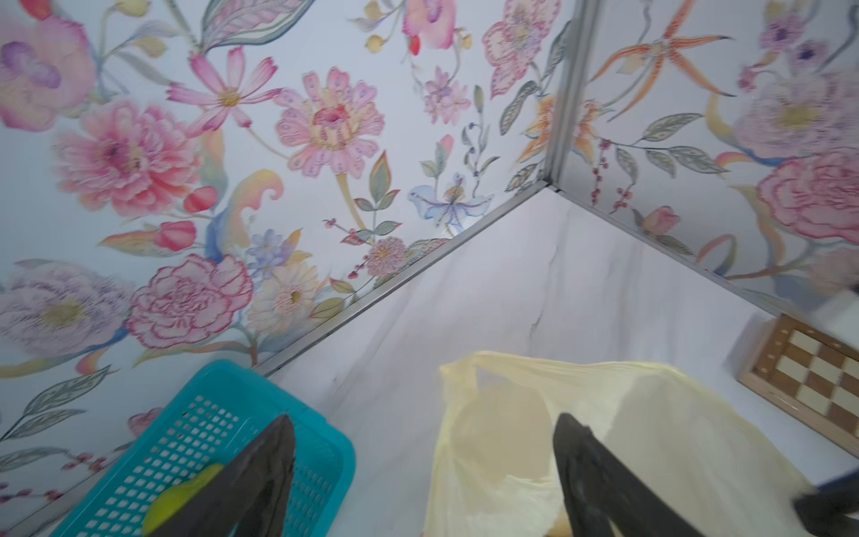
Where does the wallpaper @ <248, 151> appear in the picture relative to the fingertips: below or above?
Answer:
above
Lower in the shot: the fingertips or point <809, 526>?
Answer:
point <809, 526>
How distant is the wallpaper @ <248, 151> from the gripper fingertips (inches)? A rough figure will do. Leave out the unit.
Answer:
15
